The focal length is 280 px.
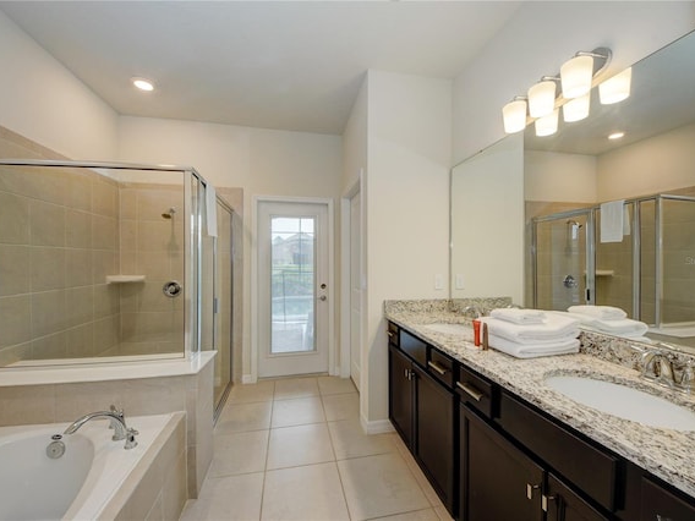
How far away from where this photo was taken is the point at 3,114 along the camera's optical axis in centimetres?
157

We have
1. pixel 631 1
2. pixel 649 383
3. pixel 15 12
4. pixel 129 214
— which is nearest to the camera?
pixel 649 383

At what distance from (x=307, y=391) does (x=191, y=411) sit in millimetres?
1393

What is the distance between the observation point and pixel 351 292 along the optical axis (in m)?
2.96

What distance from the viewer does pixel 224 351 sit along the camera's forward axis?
8.88 ft

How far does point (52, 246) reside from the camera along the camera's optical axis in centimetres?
187

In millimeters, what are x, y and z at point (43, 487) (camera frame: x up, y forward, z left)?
(-1078, 1266, 1448)

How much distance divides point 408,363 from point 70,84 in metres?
3.26

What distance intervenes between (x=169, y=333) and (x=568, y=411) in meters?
2.31

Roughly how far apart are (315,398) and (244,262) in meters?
1.55

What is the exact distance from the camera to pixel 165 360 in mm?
1666

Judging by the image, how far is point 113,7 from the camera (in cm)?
155

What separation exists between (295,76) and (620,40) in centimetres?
190

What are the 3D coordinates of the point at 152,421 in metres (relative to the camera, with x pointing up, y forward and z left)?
(-0.85, 1.44, 1.04)

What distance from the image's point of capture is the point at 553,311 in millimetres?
1525

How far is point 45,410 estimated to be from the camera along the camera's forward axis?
1.39 meters

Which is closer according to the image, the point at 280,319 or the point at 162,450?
the point at 162,450

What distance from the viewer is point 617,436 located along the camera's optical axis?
0.70m

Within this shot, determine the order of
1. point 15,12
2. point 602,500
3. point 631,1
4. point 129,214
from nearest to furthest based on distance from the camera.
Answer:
point 602,500
point 631,1
point 15,12
point 129,214

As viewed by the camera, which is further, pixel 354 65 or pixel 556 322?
pixel 354 65

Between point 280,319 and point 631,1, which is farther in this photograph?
point 280,319

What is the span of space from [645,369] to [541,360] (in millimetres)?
300

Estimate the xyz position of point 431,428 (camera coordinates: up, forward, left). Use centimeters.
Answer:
(-94, 157, -46)
